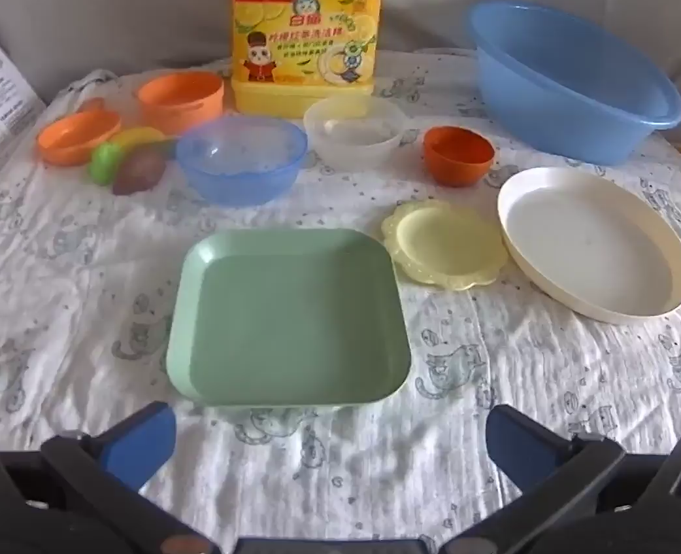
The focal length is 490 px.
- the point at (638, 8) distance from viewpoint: 50.2 centimetres
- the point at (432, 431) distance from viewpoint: 26.0 centimetres
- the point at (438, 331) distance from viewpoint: 31.2 centimetres
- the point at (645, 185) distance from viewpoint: 46.5 centimetres
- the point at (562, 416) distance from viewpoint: 27.0 centimetres
